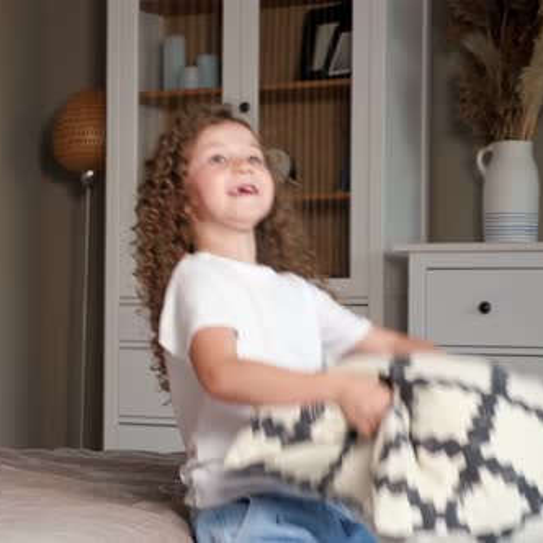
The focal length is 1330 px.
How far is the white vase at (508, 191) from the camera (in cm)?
361.3
